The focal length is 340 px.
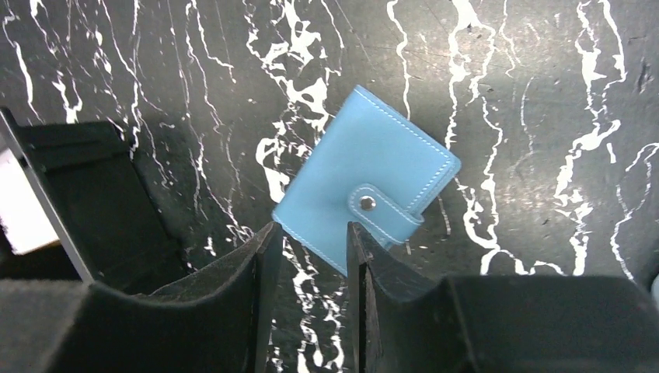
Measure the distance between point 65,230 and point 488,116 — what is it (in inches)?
10.54

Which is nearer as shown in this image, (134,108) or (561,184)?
(561,184)

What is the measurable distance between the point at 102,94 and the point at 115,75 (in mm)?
21

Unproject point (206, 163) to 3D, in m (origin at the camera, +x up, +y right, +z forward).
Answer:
(0.020, -0.095, 0.259)

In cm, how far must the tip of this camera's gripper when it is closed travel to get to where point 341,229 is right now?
7.1

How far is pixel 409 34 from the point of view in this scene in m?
0.20

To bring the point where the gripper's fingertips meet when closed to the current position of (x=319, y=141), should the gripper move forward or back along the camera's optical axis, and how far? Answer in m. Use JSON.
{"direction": "forward", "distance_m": 0.064}

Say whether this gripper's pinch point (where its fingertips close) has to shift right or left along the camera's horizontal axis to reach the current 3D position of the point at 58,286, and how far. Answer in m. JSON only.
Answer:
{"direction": "left", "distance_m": 0.020}

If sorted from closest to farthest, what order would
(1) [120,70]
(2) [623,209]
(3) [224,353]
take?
(3) [224,353] → (2) [623,209] → (1) [120,70]

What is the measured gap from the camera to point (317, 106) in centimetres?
22.3

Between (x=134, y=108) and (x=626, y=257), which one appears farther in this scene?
(x=134, y=108)

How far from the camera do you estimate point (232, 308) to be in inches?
3.01

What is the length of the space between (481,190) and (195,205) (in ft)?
0.70

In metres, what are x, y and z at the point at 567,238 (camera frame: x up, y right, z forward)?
(-0.029, 0.142, 0.199)

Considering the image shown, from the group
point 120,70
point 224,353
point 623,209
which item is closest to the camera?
point 224,353

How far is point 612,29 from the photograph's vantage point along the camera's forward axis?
6.67 inches

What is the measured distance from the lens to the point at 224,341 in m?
0.07

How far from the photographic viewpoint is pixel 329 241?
22.3 cm

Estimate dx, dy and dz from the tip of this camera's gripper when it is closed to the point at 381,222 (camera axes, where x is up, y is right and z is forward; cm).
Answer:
(-0.3, 3.9, 5.9)

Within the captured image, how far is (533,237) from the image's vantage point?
0.671 feet

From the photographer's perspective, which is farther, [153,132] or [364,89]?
[153,132]

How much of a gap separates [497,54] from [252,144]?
6.52 inches

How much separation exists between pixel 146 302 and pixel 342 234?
181mm

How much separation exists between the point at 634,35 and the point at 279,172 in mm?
214

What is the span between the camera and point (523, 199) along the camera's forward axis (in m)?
0.20

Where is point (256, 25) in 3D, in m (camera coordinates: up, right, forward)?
(0.109, -0.049, 0.221)

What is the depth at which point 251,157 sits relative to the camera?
24.7 cm
